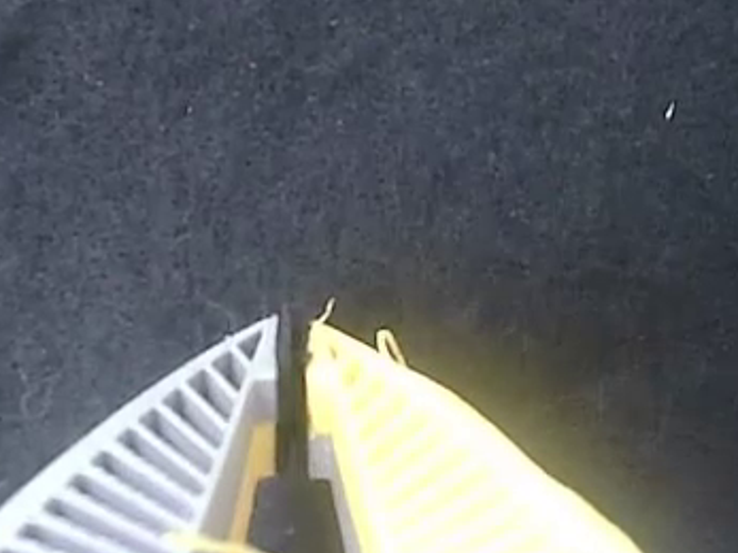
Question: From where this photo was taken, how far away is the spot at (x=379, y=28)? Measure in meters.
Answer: The spot at (x=379, y=28) sits about 0.143 m away.

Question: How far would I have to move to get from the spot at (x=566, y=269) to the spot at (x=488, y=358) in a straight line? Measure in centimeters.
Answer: About 1.7 cm.

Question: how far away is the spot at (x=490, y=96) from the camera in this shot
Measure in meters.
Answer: That's 0.142 m.

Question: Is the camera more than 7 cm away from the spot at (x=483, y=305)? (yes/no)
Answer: Yes

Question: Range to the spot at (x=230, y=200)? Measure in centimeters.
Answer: It's about 14.3 cm away.

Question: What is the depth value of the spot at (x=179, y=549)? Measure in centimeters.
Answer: The camera is 9.1 cm from the spot at (x=179, y=549).

